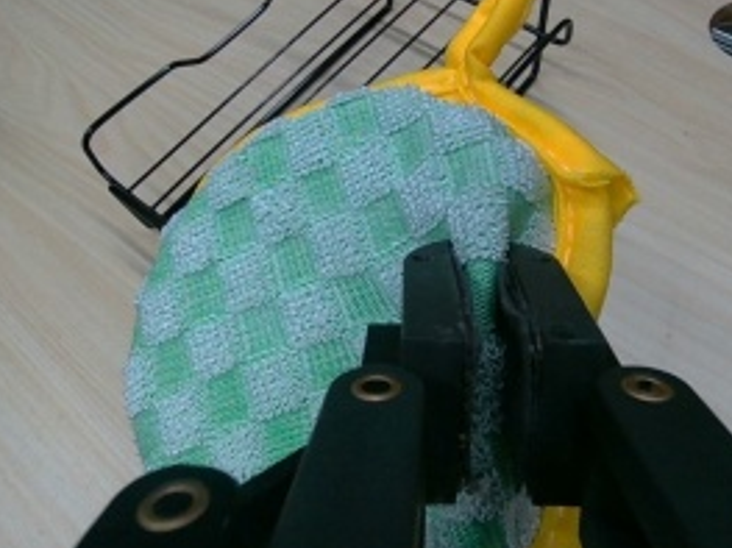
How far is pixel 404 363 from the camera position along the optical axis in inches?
3.07

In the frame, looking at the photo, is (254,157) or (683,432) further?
(254,157)

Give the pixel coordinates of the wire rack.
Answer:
[293, 48]

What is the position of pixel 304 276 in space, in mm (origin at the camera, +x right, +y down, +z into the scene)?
(-12, 0, 127)

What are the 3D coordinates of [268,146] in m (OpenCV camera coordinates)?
(-0.023, -0.031, 0.150)

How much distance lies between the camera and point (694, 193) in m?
0.282

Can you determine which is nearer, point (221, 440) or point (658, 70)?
point (221, 440)

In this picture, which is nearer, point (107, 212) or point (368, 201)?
point (368, 201)

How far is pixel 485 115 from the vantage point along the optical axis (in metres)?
0.123

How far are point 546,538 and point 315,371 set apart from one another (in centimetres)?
5.0

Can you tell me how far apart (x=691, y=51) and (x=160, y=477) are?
0.356m

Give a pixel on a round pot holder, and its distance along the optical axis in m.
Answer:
[318,285], 0.124 m

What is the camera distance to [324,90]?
349 millimetres

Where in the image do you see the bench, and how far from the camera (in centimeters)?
[1,90], 39.5 centimeters

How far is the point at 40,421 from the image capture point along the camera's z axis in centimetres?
29.4

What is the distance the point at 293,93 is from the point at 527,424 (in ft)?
1.008

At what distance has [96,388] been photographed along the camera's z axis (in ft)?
0.969

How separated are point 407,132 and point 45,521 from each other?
0.246m

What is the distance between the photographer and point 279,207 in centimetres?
13.9

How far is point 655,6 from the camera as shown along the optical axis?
1.100 ft
